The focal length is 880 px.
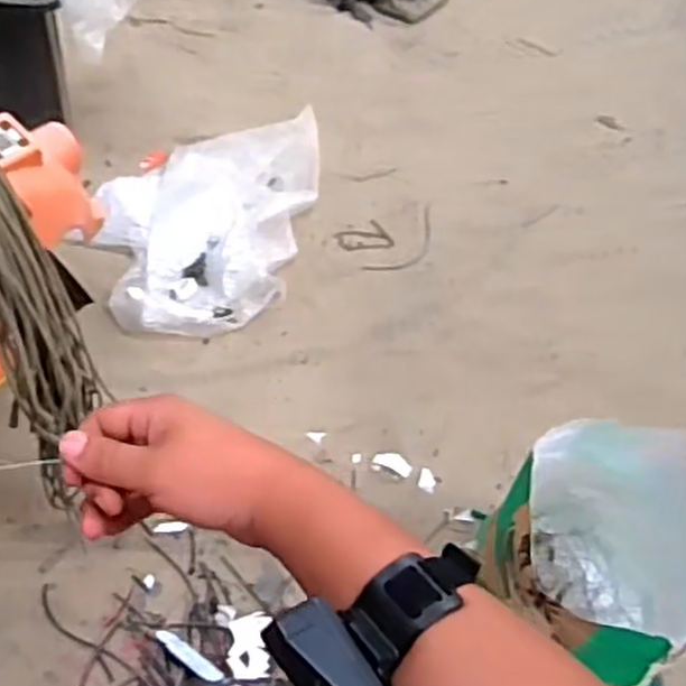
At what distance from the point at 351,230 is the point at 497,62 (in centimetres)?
53.2

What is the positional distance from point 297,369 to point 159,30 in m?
0.741

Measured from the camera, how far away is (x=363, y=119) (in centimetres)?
159.3

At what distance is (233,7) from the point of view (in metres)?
1.790

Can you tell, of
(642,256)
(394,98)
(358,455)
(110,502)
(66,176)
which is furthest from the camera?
(394,98)

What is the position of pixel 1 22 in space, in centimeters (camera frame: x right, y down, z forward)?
(-46.3, -43.0, 121.3)

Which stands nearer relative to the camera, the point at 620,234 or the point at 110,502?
the point at 110,502

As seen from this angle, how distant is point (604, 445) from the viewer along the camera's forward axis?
3.021 feet

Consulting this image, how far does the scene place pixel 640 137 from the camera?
1.619 m

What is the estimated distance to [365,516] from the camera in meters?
0.442

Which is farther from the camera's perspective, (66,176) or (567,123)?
(567,123)

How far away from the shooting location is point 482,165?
1.555 m

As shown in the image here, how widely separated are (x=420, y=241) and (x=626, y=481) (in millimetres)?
590

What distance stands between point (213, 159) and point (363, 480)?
2.110 feet

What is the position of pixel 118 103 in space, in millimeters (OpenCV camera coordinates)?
(-384, -403, 1527)

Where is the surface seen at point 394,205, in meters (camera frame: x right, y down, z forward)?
(0.077, -0.214, 1.458)

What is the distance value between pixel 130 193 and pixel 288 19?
59.6cm

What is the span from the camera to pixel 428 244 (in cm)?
142.0

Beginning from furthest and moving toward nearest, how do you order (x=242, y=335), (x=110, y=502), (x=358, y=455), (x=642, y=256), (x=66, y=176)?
(x=642, y=256)
(x=242, y=335)
(x=358, y=455)
(x=66, y=176)
(x=110, y=502)

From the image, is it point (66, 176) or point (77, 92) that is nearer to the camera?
point (66, 176)

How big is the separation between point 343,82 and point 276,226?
398mm

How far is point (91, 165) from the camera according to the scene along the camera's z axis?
1.466 metres

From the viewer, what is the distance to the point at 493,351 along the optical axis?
1.307 m
